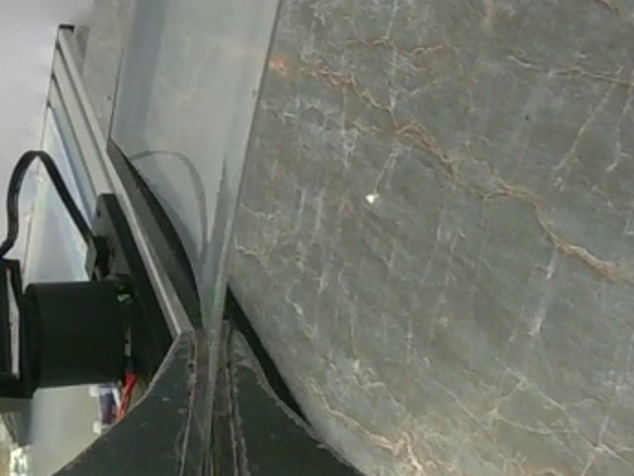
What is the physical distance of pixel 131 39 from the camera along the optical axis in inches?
19.24

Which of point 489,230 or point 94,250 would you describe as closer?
point 489,230

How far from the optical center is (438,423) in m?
0.244

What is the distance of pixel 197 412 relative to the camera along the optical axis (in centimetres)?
9.8

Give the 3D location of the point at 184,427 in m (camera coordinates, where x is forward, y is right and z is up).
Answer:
(0.093, -0.016, -0.023)

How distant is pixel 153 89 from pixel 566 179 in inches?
12.02

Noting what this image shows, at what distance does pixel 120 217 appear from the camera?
0.500m

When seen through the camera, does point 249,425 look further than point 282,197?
No

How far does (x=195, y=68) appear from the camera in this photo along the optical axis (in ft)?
1.317

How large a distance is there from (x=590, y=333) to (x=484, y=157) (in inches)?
2.27

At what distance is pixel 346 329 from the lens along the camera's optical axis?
0.287 metres

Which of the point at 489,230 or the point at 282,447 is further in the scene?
the point at 489,230

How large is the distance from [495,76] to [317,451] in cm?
15.9

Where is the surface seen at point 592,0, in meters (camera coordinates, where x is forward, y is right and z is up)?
(0.195, 0.063, 0.055)

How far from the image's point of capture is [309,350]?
0.309 metres

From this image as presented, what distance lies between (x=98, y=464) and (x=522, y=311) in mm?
154

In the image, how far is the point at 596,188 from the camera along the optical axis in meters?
0.195

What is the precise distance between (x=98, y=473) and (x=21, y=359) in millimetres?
370

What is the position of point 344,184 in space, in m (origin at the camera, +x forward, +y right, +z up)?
(0.286, 0.009, 0.019)

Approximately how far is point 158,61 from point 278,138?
5.96 inches

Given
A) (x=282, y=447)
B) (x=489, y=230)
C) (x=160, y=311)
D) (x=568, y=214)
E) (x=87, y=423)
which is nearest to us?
(x=282, y=447)

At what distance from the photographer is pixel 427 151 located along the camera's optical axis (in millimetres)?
247

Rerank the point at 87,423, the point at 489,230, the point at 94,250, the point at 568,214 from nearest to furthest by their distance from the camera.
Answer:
the point at 568,214, the point at 489,230, the point at 94,250, the point at 87,423
